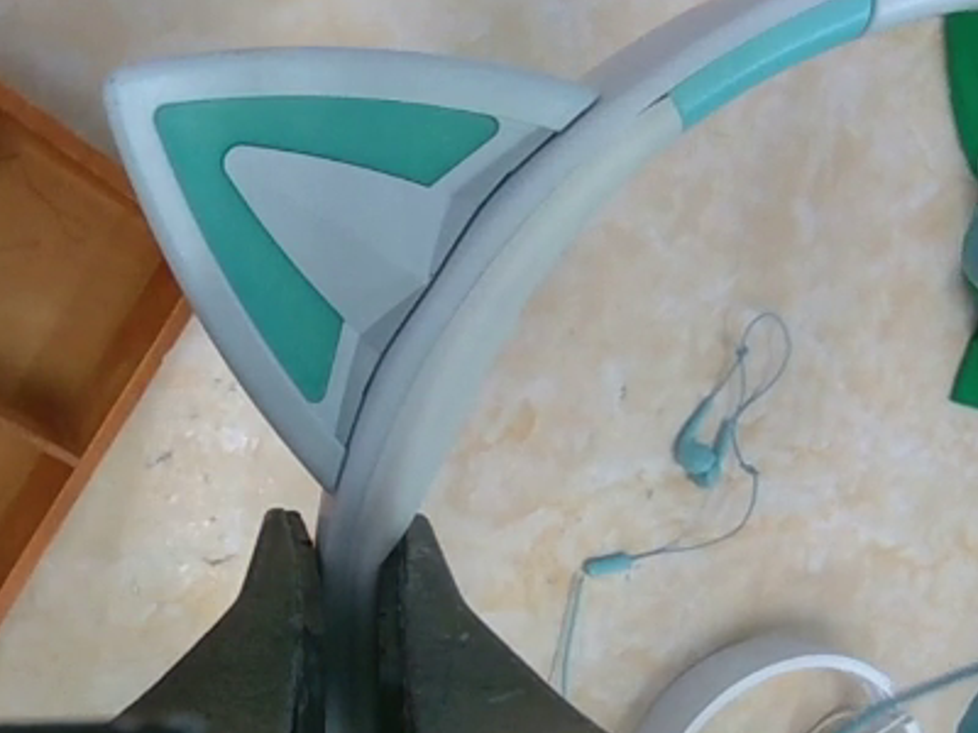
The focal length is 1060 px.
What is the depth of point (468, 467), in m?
0.470
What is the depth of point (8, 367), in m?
0.372
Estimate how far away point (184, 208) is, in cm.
11.5
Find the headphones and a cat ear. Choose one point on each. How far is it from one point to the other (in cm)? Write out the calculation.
Headphones: pixel (375, 189), depth ≈ 11.5 cm
Cat ear: pixel (316, 155), depth ≈ 11.4 cm
Difference across the image ≈ 0.7 cm
Depth difference = 11.5 - 11.4 = 0.1 cm
Straight-line distance = sqrt(difference across the image^2 + depth difference^2) = sqrt(0.7^2 + 0.1^2) = 0.7 cm
